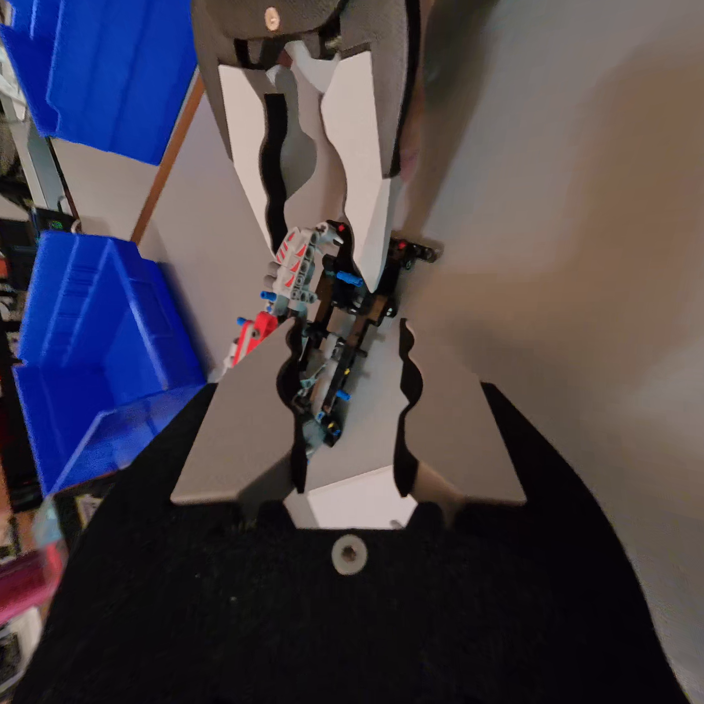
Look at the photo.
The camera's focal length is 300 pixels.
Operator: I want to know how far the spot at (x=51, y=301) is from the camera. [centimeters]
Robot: About 37.3 cm.
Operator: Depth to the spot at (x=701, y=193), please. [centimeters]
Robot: About 12.6 cm.
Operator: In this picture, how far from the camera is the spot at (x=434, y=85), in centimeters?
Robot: About 18.2 cm.
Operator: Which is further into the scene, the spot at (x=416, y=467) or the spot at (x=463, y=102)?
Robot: The spot at (x=463, y=102).
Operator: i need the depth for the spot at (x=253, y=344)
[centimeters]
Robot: About 15.4 cm.
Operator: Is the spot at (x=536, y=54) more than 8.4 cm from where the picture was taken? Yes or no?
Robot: Yes.
